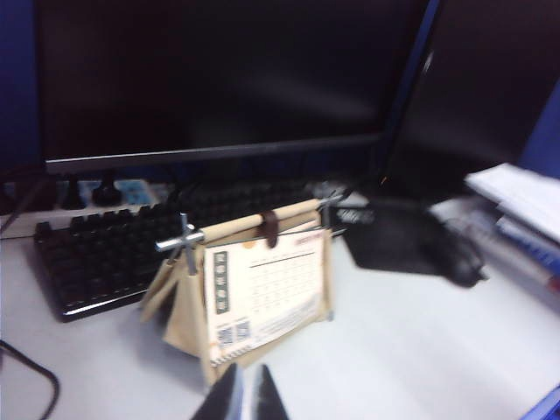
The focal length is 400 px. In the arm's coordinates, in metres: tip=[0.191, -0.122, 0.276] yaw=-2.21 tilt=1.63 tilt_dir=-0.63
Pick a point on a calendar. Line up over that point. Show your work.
Calendar: at (263, 290)
Spot straight below the gripper: below the image
Gap right in the image ≈ 0.015 m
Gap up in the image ≈ 0.264 m
Image right, in the arm's axes = (cos(yaw), sin(yaw)) = (cos(-2.21), sin(-2.21)) = (-0.597, -0.803)
Image up, in the arm's axes = (-sin(yaw), cos(yaw)) = (0.803, -0.597)
Move = gap right × image right + gap up × image up = 0.015 × (-0.597, -0.803) + 0.264 × (0.803, -0.597) = (0.203, -0.170) m
Target = tip + move = (0.191, -0.122) + (0.203, -0.170) = (0.394, -0.292) m
Length of the move = √(0.203² + (-0.170)²) = 0.265 m
Lined up already (within 0.02 m)? 0.265 ≥ 0.02, so no
